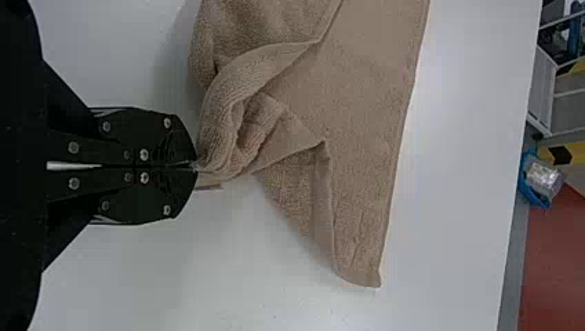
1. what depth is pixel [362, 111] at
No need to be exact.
30 cm.
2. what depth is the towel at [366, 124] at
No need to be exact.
30 cm.
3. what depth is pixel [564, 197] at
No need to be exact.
203 cm.
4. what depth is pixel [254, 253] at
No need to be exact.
23 cm.
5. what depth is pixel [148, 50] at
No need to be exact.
22 cm.
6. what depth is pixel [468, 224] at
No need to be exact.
35 cm.
